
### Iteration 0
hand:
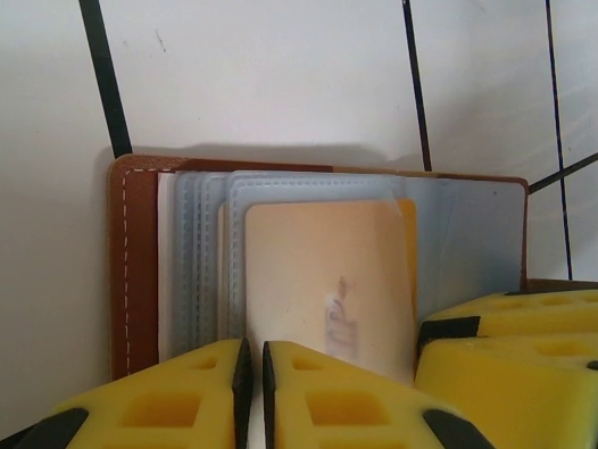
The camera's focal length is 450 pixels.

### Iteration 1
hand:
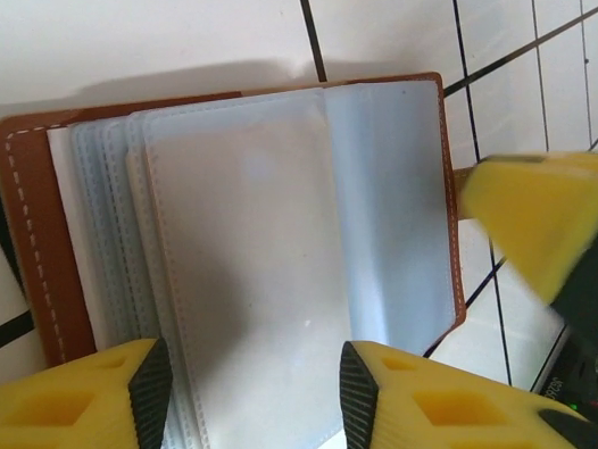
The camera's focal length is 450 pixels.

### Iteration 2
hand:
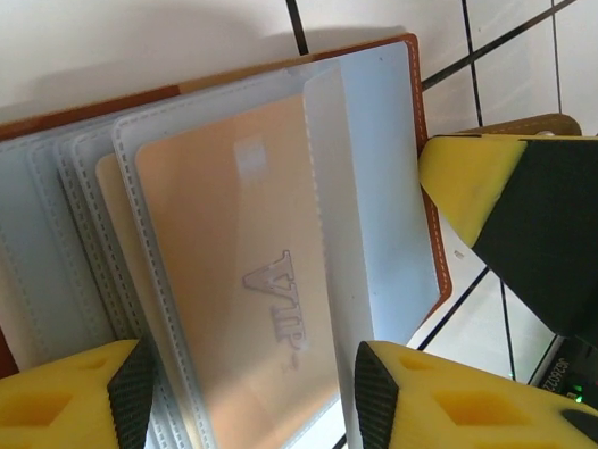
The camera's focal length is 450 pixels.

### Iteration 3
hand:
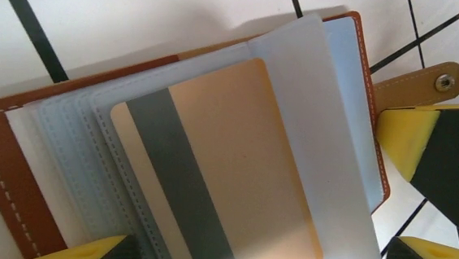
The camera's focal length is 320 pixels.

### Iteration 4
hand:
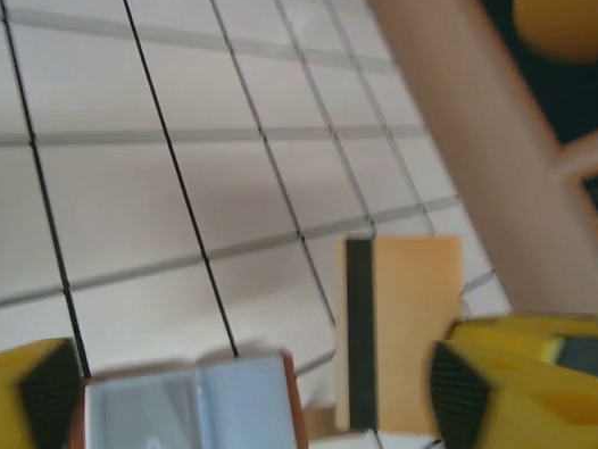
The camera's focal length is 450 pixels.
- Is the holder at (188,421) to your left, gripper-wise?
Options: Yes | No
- Yes
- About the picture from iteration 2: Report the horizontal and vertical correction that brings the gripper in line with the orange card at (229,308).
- 0.005 meters to the left / 0.010 meters up
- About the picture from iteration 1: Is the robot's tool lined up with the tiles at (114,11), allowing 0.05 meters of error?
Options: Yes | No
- No
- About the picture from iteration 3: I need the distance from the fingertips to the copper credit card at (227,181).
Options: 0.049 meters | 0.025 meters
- 0.025 meters
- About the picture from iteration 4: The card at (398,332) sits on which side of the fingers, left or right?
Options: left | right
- right
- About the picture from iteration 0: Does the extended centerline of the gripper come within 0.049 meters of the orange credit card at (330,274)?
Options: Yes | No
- Yes
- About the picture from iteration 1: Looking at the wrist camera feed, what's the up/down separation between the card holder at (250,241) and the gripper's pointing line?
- 0.016 meters up
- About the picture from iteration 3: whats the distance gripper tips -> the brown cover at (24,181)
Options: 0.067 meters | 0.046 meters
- 0.067 meters
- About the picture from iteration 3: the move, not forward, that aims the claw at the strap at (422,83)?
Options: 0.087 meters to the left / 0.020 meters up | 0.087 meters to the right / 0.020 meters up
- 0.087 meters to the right / 0.020 meters up
